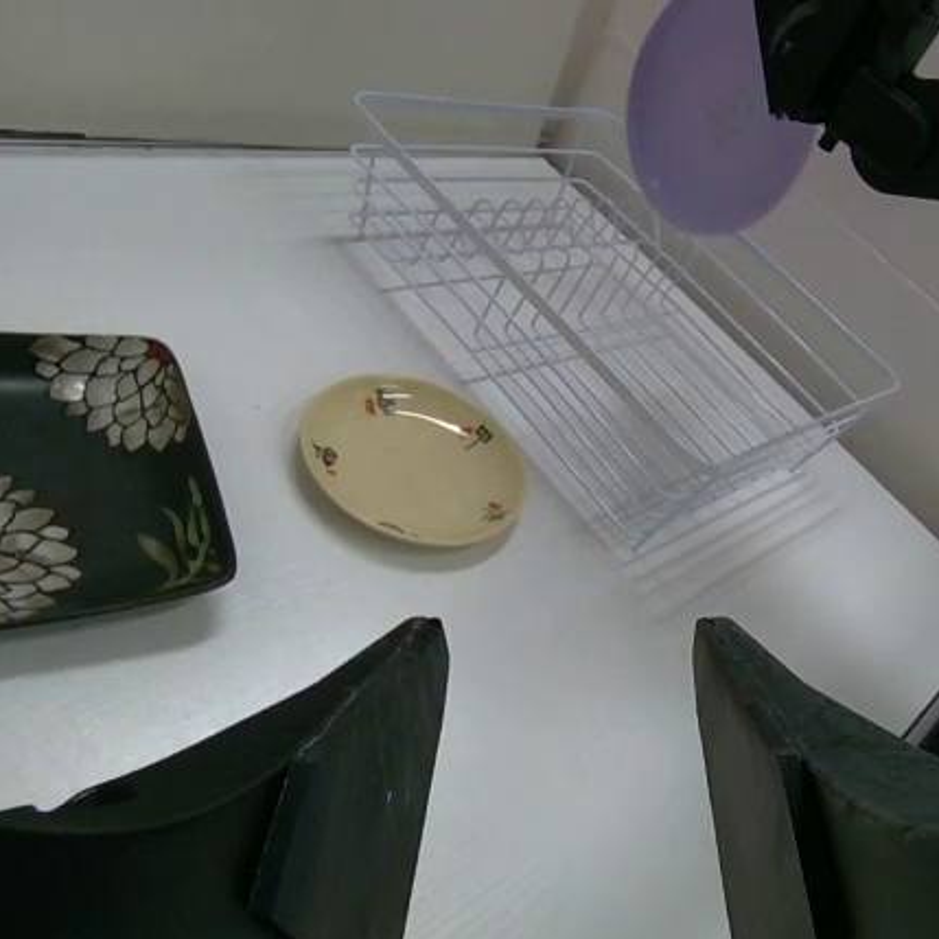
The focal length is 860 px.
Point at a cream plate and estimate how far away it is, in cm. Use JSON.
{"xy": [414, 460], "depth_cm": 57.2}
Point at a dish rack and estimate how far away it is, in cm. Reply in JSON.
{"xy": [664, 371], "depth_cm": 79.9}
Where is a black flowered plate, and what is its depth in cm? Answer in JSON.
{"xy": [55, 491], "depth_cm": 43.7}
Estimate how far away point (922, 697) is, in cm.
65.9
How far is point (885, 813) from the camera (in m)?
0.062
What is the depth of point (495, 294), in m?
0.749
